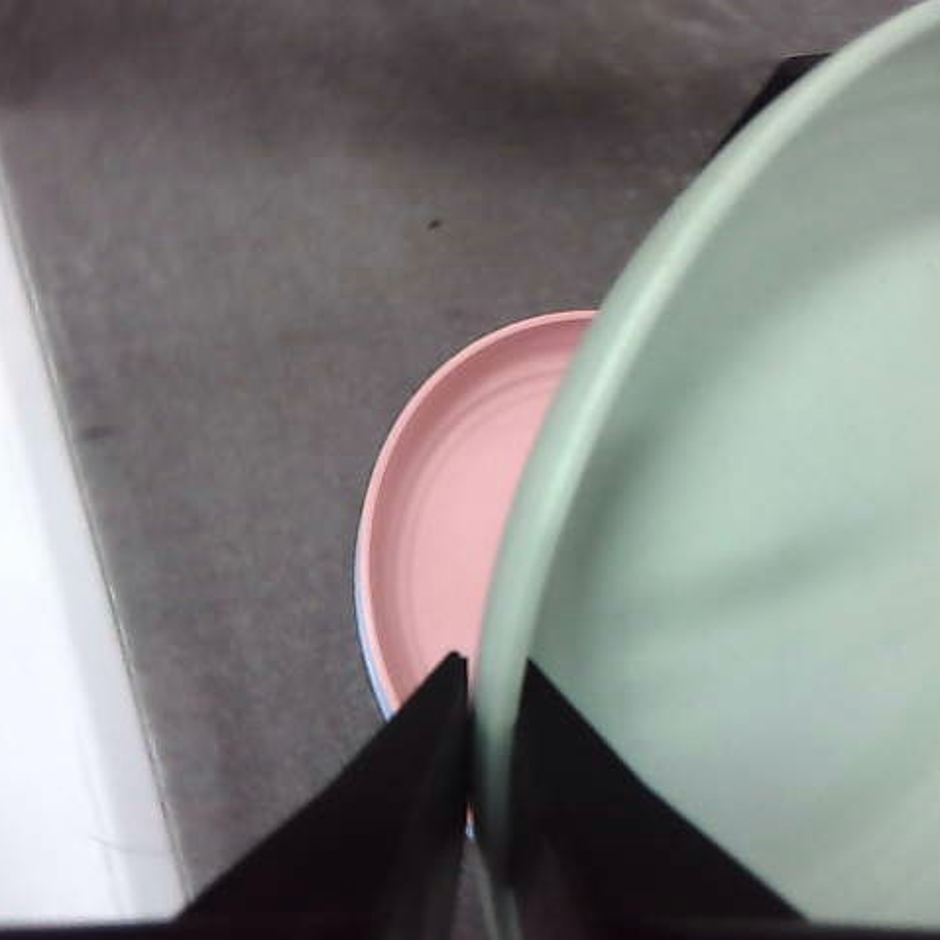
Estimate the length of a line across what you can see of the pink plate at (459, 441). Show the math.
True size ≈ 13.2 cm
Edges: (377, 699), (505, 327)
Apparent size = √((505 - 377)² + (699 - 327)²) = 393 px
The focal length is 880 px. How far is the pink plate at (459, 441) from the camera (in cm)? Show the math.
Distance = focal length · true size / apparent size = 880 · 13.2 / 393 = 29.6 cm
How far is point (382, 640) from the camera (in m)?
0.273
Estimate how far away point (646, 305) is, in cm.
9.2
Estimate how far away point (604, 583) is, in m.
0.126
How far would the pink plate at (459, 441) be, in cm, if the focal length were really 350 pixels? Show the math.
Distance = focal length · true size / apparent size = 350 · 13.2 / 393 = 11.8 cm
